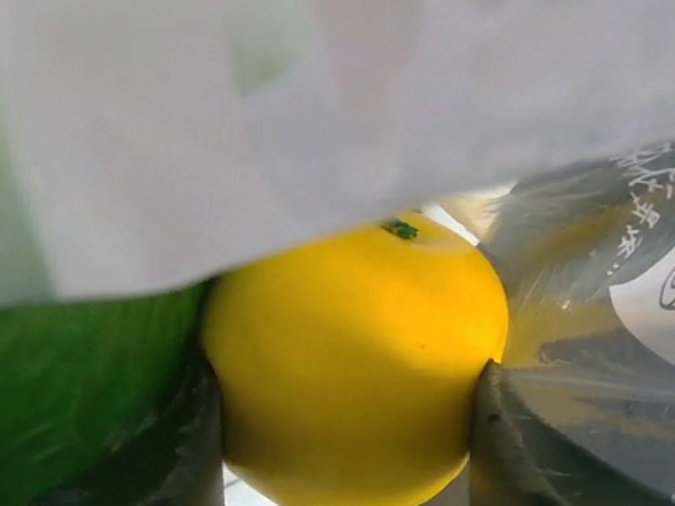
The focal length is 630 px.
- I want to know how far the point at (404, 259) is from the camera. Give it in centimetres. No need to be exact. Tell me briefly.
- Maybe 12 cm.
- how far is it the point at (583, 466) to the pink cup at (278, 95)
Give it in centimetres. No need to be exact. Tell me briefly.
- I don't see the pink cup anywhere in the frame.
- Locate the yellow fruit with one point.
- (351, 348)
